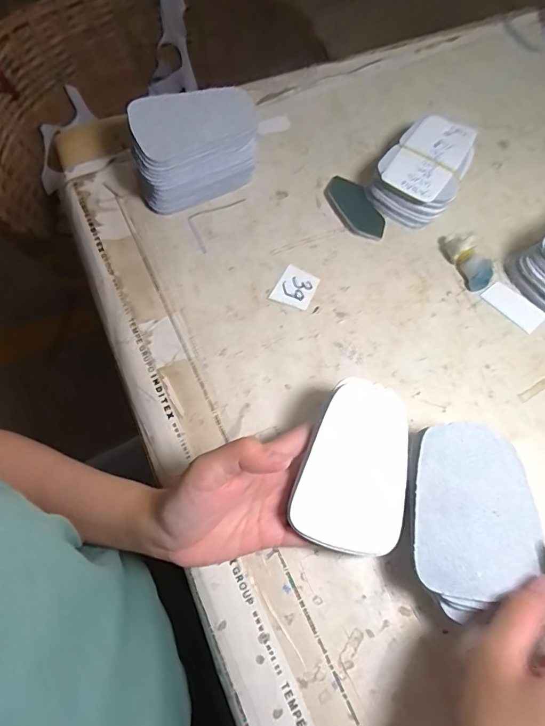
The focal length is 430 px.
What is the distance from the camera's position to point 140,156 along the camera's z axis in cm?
34.6

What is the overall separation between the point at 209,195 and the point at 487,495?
334 millimetres

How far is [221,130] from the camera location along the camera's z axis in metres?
0.35

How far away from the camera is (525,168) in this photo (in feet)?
1.42

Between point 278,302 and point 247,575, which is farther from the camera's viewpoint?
point 278,302

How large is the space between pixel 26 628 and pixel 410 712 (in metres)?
0.23

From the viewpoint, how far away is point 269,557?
0.29 metres

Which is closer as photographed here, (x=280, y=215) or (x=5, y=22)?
(x=280, y=215)

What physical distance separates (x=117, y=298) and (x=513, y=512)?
0.33 m

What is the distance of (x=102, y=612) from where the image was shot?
0.24m

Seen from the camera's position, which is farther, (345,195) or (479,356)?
(345,195)

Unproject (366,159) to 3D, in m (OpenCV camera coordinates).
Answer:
(0.094, -0.205, 0.430)

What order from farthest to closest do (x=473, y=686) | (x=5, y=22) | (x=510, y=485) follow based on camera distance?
(x=5, y=22), (x=510, y=485), (x=473, y=686)

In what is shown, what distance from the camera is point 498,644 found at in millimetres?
217

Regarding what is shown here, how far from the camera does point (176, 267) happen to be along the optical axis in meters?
0.38

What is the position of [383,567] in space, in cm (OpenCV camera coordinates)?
(7.5, 13.9, 29.0)

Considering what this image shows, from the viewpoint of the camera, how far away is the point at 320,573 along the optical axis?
0.29 m

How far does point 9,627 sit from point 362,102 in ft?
1.72

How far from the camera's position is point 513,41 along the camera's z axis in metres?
0.51

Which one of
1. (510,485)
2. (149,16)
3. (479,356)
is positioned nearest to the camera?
(510,485)

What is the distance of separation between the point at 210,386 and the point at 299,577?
0.492ft

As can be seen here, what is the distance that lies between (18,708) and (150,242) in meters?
0.33

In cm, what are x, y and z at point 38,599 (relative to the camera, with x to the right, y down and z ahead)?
(-10.9, 11.0, 19.8)
